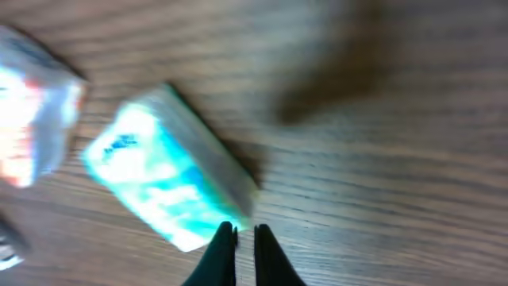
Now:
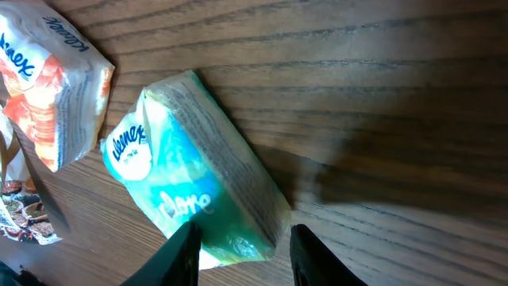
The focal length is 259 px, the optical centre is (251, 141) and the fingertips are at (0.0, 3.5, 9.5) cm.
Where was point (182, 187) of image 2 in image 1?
[170, 181]
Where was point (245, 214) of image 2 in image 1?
[224, 195]
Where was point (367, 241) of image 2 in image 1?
[317, 204]
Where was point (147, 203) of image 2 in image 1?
[136, 200]
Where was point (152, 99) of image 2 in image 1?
[139, 112]
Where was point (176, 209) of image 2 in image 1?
[165, 201]
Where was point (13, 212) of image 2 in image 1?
out of view
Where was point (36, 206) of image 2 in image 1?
out of view
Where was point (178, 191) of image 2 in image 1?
[166, 186]
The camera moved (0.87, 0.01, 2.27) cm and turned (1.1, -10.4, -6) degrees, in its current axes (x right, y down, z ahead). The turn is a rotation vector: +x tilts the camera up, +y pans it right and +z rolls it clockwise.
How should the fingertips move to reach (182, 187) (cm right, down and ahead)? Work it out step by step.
In image 1: (170, 181)
Lens distortion: small
With the camera's turn undone = (170, 181) rotated by (-1.1, 10.4, 6) degrees = (215, 178)
Disparity in x = 215 − 182 = 33 px
Pixels from centre = 215 − 251 = -36 px
Depth = (focal length × move right − pixels from centre × move ahead) ÷ disparity = (259 × 0.87 − (-36) × 2.27) ÷ 33 = (225.33 − (-81.72)) ÷ 33 = 307.05 ÷ 33 = 9.3 cm
Right of the camera = (x − centre x) × depth ÷ focal length = (182 − 251) × 9.3 ÷ 259 = -2.5 cm
Down from the camera = (y − centre y) × depth ÷ focal length = (187 − 141) × 9.3 ÷ 259 = 1.7 cm
Offset = (right, down, depth) − fingertips = (-2.5, 1.7, 9.3) − (0.0, 3.5, 9.5) = (-2.5, -1.8, -0.2) cm
Between the fingers? maybe
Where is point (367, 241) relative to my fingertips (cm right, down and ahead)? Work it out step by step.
In image 1: (317, 204)
Lens distortion: small
With the camera's turn undone = (317, 204) rotated by (-1.1, 10.4, 6) degrees = (363, 223)
Disparity in y = 223 − 241 = -18 px
Pixels from centre = 223 − 141 = 82 px
Depth = (focal length × move down − pixels from centre × move ahead) ÷ disparity = (259 × 0.01 − 82 × 2.27) ÷ (-18) = (2.59 − 186.14) ÷ (-18) = -183.55 ÷ (-18) = 10.2 cm
Right of the camera = (x − centre x) × depth ÷ focal length = (367 − 251) × 10.2 ÷ 259 = 4.6 cm
Down from the camera = (y − centre y) × depth ÷ focal length = (241 − 141) × 10.2 ÷ 259 = 3.9 cm
Offset = (right, down, depth) − fingertips = (4.6, 3.9, 10.2) − (0.0, 3.5, 9.5) = (4.6, 0.4, 0.7) cm
Between the fingers? maybe
